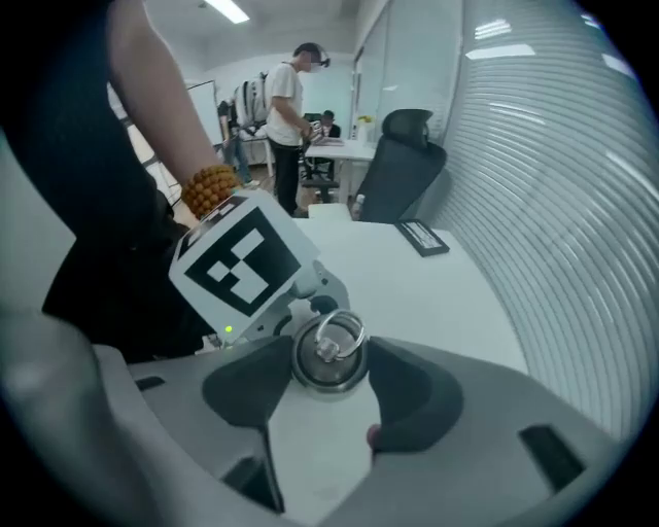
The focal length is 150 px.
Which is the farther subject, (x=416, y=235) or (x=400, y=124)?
(x=400, y=124)

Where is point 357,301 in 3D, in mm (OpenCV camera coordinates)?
(49, 71, 274)

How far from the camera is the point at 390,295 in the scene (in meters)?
0.282

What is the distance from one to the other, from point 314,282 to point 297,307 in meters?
0.144

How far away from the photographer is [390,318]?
0.826ft

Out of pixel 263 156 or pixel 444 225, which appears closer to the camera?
pixel 444 225

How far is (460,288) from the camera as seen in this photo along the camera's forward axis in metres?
0.297

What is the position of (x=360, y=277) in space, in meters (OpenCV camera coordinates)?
(0.061, 0.031, 0.310)

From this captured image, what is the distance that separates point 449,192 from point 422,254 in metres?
0.376

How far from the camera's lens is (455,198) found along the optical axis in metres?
0.467

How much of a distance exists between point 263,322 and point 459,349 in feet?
1.050

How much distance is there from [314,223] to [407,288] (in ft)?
0.936

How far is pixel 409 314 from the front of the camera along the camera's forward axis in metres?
0.257

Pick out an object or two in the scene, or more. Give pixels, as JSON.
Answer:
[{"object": "ringed lid", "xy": [327, 349]}]

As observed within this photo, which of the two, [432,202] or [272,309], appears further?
[432,202]

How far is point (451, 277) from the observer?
0.318 metres

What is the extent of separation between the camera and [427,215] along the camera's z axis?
64.9 cm

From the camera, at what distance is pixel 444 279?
31.4 centimetres
